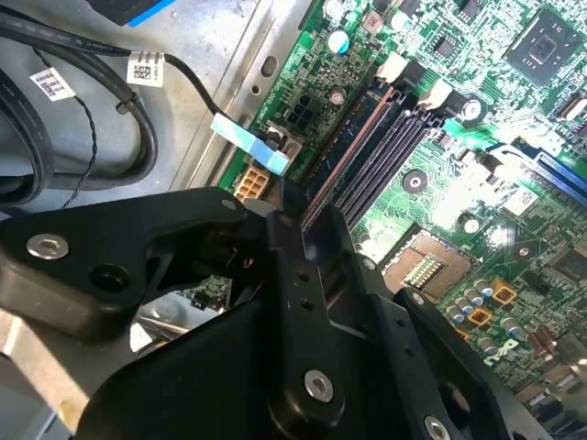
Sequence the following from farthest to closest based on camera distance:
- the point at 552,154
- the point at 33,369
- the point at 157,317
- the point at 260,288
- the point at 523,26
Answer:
the point at 157,317
the point at 552,154
the point at 523,26
the point at 260,288
the point at 33,369

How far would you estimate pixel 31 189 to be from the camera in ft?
0.530

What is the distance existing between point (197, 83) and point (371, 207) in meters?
0.098

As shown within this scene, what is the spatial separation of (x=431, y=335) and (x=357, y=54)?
11.0 centimetres

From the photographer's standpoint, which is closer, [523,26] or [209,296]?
[523,26]

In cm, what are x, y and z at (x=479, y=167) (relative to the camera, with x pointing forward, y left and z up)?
(16.9, -8.8, 2.5)

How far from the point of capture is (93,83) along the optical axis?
0.164 metres

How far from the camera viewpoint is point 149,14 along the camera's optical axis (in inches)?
4.79

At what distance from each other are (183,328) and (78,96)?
0.476ft

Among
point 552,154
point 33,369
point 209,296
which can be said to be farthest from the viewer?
point 209,296

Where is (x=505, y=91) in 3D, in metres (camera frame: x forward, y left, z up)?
(0.153, -0.091, 0.055)

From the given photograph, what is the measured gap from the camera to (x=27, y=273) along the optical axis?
0.197ft

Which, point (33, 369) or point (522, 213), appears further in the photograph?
point (522, 213)

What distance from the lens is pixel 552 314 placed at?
8.28 inches

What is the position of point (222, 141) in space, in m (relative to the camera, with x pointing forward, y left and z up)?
(0.175, 0.034, 0.038)

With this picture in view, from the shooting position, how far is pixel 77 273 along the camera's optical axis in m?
0.064

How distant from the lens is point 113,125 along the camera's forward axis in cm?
17.7

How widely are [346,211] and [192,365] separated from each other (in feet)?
0.402

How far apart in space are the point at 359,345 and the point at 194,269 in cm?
4.8

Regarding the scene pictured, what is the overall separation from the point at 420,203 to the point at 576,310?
123 mm

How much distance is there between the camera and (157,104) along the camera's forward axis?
0.562 ft

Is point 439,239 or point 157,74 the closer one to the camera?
point 157,74

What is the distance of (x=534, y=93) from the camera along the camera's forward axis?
0.505 ft
